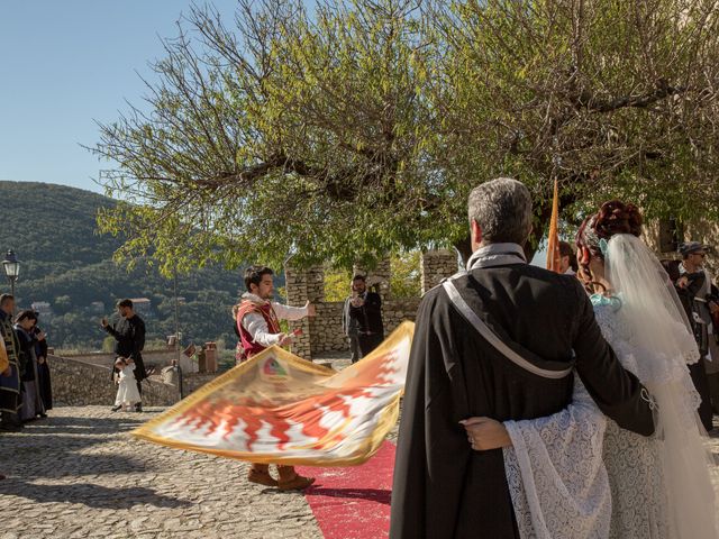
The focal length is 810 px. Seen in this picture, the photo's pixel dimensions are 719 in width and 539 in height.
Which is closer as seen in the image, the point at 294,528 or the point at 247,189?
the point at 294,528

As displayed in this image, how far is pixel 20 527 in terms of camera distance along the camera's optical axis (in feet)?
21.3

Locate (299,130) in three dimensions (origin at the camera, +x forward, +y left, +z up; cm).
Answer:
(1340, 99, 228)

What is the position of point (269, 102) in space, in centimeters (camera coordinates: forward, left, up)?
(1312, 146, 269)

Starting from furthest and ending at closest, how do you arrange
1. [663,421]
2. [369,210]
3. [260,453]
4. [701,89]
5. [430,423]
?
[369,210], [701,89], [260,453], [663,421], [430,423]

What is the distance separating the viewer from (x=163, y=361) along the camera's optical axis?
185ft

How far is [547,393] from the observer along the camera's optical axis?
2807 millimetres

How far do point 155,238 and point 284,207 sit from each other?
2977 mm

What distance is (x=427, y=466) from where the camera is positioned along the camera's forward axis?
8.73 ft

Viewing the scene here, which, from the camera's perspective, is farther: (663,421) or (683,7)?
(683,7)

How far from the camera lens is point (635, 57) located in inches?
433

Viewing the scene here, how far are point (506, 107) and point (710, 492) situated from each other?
8.47 m

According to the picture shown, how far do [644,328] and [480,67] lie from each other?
29.4 ft

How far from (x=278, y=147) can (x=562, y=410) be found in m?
11.5

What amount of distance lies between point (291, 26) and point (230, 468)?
8.06 metres

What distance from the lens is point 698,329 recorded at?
8.80 m

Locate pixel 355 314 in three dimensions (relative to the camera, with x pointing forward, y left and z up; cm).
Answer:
(1463, 7, -82)

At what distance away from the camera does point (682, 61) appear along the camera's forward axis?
449 inches

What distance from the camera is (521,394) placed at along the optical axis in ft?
9.08

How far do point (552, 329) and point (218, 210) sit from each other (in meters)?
12.7

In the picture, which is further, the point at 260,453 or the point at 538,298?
the point at 260,453

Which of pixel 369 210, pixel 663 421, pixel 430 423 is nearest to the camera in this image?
pixel 430 423

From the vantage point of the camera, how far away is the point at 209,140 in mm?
14445
